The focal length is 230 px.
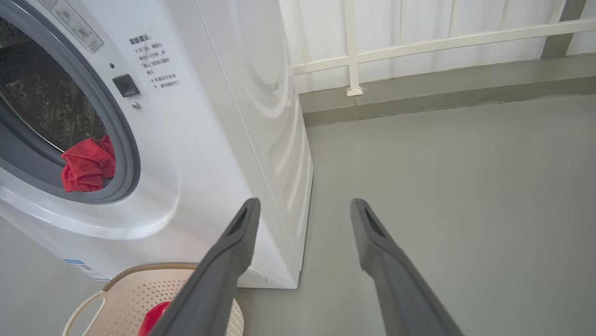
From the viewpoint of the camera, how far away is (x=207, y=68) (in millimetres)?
233

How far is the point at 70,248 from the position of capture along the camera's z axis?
515 millimetres

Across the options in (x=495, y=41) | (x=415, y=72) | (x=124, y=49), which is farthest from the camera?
(x=415, y=72)

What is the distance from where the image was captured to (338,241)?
0.603 metres

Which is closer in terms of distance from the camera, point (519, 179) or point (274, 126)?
point (274, 126)

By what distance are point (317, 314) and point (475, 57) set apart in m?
1.327

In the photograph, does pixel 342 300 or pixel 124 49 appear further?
pixel 342 300

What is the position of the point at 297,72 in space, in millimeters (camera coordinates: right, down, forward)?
(-5, -579, 1140)

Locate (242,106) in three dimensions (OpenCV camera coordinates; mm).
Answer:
(-74, -108, 303)

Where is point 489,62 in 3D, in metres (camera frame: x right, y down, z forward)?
(0.915, -0.602, 1.052)

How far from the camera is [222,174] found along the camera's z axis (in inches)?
11.60

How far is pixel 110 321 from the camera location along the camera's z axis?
46.4 cm

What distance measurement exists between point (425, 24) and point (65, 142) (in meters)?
1.300

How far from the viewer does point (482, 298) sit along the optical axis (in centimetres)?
42.9

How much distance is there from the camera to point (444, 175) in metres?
0.697

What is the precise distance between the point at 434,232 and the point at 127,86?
65.0cm

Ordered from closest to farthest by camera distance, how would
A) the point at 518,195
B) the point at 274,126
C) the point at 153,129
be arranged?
the point at 153,129
the point at 274,126
the point at 518,195

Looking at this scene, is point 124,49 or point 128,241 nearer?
point 124,49

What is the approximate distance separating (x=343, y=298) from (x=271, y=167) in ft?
1.066

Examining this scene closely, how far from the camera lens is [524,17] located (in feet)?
2.806

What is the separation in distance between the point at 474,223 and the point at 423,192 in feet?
0.488

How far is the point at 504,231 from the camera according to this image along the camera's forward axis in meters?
0.518

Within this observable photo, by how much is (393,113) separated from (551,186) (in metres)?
0.618
